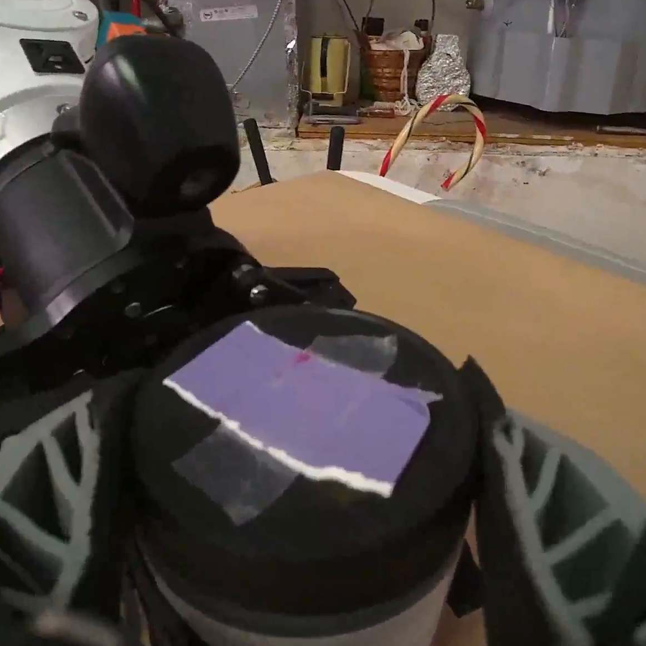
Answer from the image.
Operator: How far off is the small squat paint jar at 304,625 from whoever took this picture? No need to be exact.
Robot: 8 centimetres
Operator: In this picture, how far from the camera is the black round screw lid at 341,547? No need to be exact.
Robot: 7 centimetres
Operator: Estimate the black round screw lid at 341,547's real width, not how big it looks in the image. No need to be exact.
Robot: 6 centimetres
